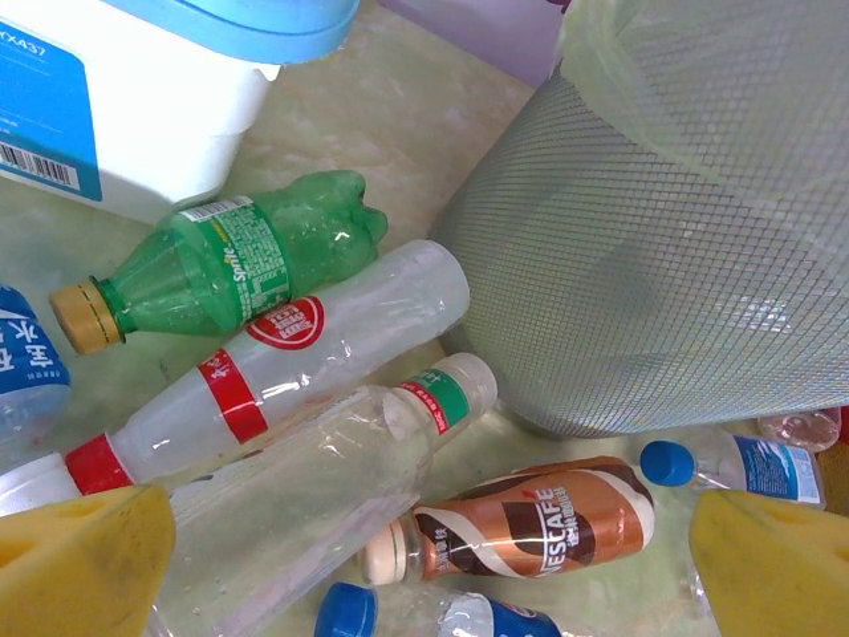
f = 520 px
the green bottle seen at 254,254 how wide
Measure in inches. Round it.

2 inches.

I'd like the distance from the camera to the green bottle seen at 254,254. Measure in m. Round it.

0.24 metres.

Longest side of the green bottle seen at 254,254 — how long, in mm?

153 millimetres.

